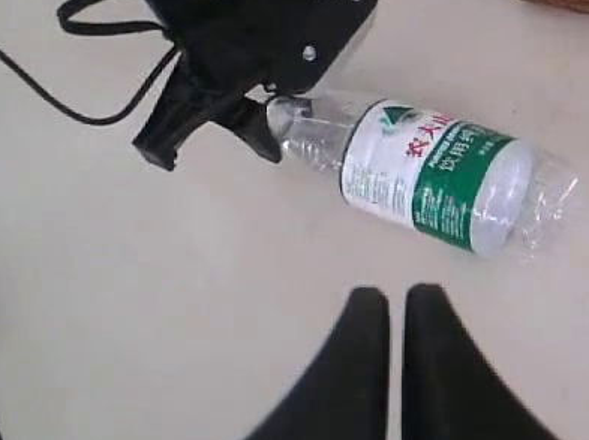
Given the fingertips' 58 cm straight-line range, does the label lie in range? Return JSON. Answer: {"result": true}
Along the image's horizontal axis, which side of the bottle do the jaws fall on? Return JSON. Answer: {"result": "left"}
